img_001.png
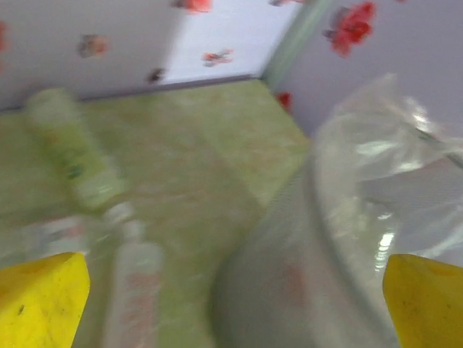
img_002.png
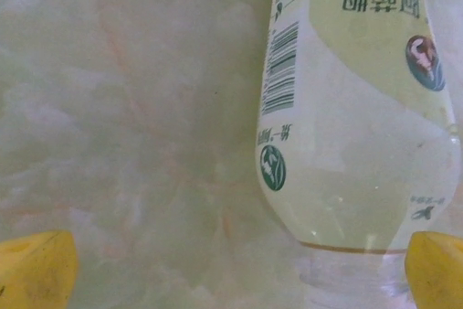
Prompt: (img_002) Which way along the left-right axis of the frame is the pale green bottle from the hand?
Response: right

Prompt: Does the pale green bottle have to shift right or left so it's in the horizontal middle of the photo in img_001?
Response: right

